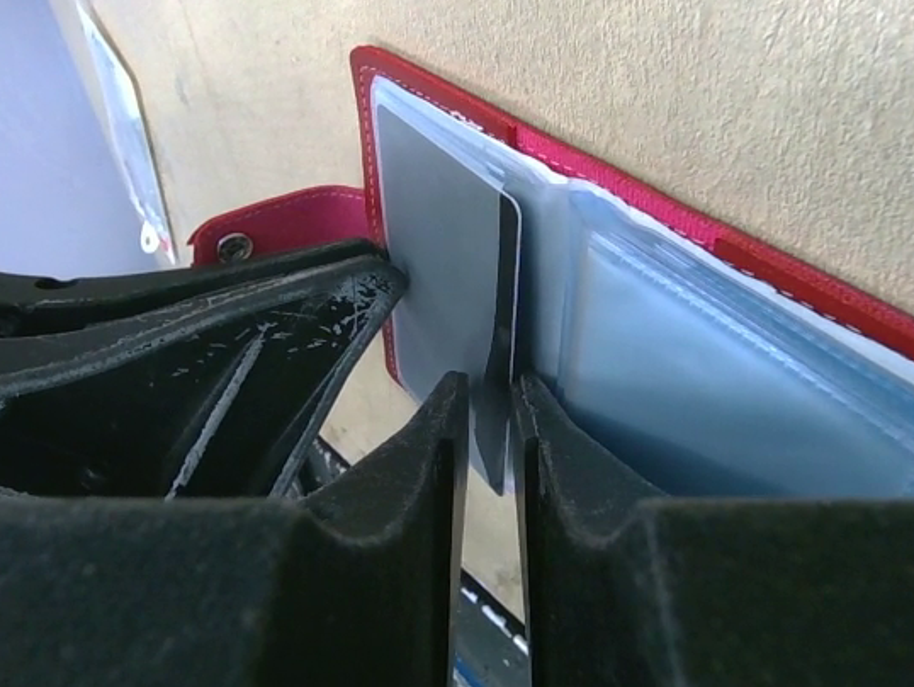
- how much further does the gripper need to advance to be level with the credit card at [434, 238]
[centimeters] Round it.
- That'd be 3 cm.
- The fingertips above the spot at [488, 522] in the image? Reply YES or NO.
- YES.
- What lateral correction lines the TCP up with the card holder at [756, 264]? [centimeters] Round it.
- It comes to 4 cm right.
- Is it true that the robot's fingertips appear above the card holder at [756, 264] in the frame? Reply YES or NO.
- NO.
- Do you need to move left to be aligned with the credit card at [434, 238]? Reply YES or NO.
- YES
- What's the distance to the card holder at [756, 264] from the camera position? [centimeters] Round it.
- That's 9 cm.
